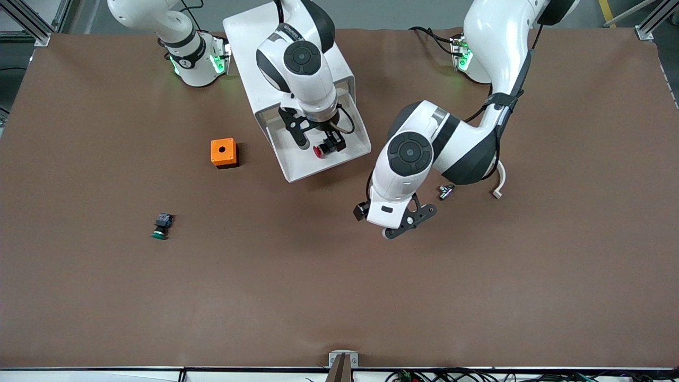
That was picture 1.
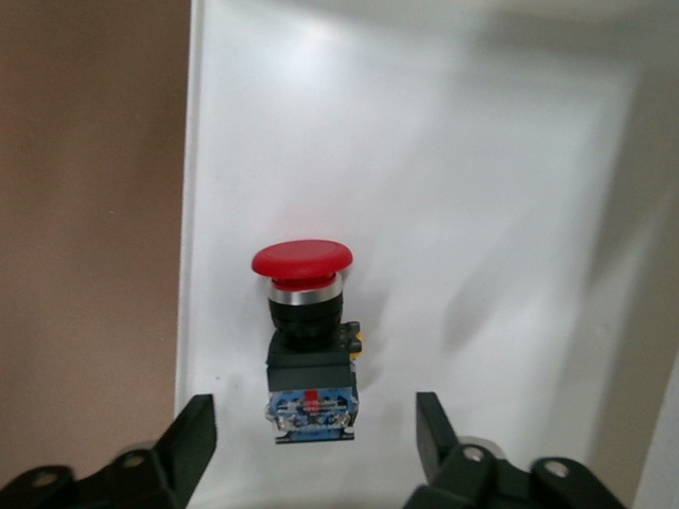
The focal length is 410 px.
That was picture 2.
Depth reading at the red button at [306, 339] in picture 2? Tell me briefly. That's 7.6 inches.
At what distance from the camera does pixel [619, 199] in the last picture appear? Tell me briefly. Depth: 8.3 inches.
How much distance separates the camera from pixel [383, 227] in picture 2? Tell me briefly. Estimated at 8.5 inches.
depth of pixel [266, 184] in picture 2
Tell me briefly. Depth: 8.3 inches.
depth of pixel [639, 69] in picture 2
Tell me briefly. About 7.7 inches.
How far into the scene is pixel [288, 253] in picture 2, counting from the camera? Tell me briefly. 7.6 inches or so.
